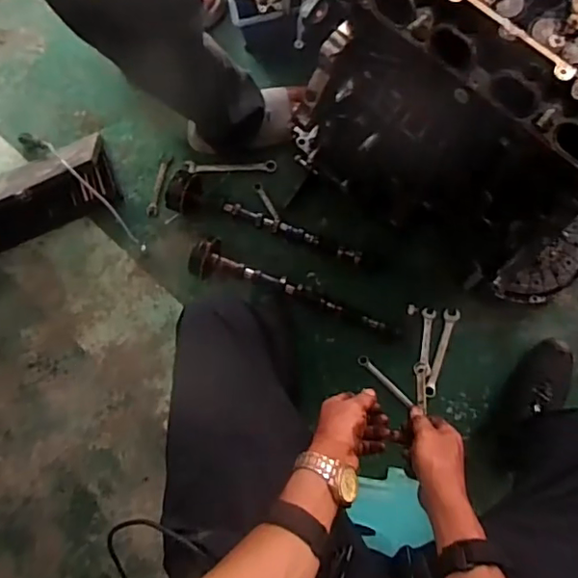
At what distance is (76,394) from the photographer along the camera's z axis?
1135 mm

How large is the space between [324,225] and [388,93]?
346 mm

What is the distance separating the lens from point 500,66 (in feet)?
1.991

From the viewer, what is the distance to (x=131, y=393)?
3.686 feet

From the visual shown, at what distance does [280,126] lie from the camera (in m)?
1.117

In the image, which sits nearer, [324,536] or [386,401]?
[324,536]

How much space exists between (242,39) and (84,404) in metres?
0.833

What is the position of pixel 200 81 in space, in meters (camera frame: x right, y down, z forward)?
(-0.143, -0.336, 0.893)

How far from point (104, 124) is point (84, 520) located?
2.883 feet

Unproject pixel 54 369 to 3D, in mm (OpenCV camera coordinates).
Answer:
(-488, 167, 1149)

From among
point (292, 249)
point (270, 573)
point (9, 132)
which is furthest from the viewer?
point (9, 132)

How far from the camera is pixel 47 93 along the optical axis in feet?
4.287

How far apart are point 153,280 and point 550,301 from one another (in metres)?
0.798

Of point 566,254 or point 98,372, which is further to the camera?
point 98,372

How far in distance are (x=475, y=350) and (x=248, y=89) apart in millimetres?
665

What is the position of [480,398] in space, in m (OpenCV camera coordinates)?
(0.365, 0.209, 1.054)

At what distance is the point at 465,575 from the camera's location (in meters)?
0.496

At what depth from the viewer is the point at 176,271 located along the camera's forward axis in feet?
3.822

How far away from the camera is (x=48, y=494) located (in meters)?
1.089

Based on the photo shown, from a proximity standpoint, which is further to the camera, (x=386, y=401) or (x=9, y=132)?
(x=9, y=132)

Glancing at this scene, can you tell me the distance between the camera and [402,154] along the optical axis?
0.887 meters

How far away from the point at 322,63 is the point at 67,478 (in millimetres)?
906

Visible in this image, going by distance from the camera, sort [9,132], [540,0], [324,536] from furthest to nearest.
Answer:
[9,132], [540,0], [324,536]
